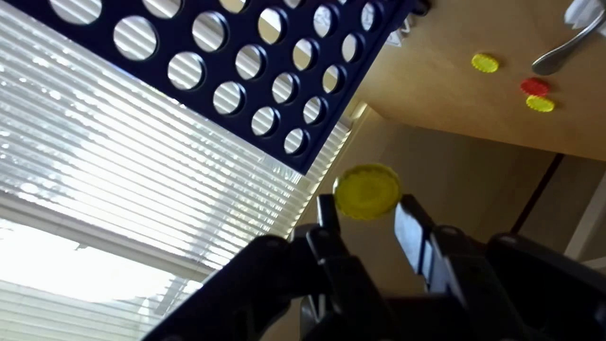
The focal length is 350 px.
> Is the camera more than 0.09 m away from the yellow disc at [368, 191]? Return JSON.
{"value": true}
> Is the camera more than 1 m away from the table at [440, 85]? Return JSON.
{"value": false}
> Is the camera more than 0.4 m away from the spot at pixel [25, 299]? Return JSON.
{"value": true}
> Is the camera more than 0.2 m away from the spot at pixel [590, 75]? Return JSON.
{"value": true}
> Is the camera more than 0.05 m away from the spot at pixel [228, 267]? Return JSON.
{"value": true}
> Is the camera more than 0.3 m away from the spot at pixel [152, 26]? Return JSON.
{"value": false}
